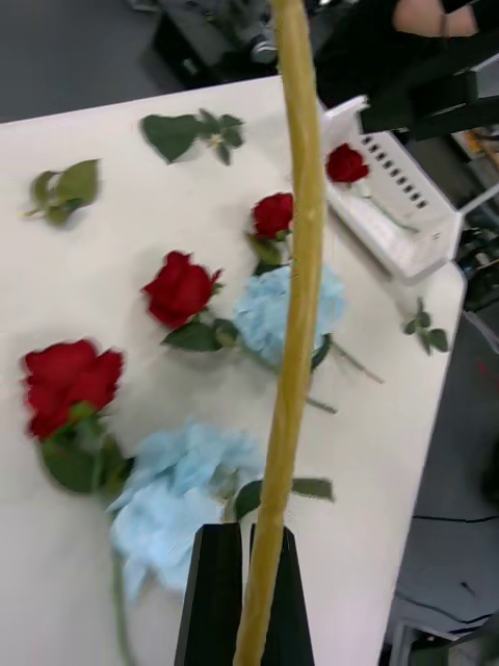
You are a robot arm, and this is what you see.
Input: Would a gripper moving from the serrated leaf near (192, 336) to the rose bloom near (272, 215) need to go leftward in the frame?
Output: No
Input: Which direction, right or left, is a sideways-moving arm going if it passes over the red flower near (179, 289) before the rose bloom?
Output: Right
